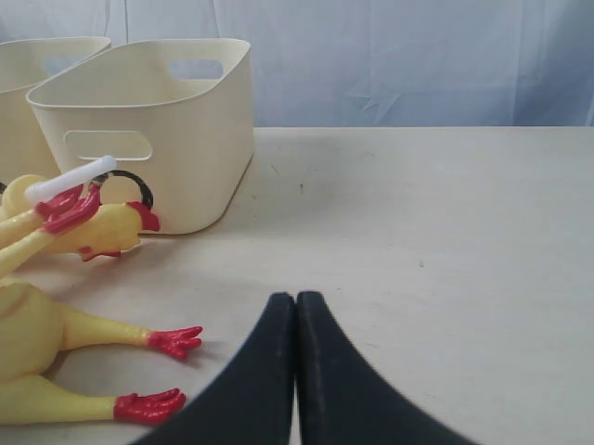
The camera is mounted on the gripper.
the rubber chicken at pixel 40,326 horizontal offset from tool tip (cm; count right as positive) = -16.8
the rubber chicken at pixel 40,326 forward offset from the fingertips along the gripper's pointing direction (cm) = 16.1
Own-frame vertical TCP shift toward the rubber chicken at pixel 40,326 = down
